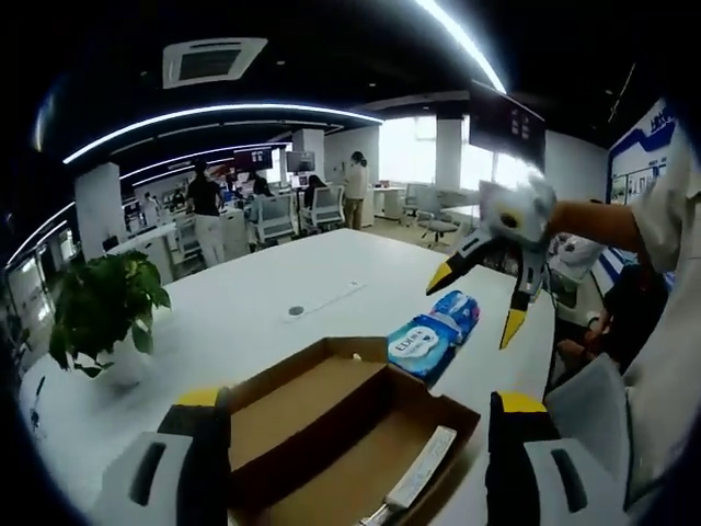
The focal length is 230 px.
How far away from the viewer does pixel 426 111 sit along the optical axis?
12.079ft

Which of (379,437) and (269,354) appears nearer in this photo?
(379,437)

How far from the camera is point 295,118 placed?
414.8cm

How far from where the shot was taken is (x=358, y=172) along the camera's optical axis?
130.25 inches

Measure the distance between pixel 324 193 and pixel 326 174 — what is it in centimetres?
385.8

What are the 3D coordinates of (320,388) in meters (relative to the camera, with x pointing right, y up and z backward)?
(-0.060, -0.149, -0.311)

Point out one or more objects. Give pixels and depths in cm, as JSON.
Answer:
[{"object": "box", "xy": [340, 438], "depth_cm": 27.5}, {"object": "table", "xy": [252, 318], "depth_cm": 55.9}]

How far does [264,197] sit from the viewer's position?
2.360 meters

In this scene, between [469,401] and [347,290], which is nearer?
[469,401]

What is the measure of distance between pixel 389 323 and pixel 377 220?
4.545 meters

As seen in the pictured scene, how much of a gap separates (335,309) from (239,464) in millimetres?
454

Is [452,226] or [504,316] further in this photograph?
[452,226]

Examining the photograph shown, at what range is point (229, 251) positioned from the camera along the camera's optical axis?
2.590 meters

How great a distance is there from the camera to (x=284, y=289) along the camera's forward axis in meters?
0.692

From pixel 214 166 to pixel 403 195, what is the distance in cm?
516.7

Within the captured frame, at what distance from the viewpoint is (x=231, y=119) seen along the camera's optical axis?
129.13 inches

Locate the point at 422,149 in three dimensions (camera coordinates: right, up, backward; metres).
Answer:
(1.301, 2.934, -4.229)

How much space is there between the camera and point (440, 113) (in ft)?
11.611
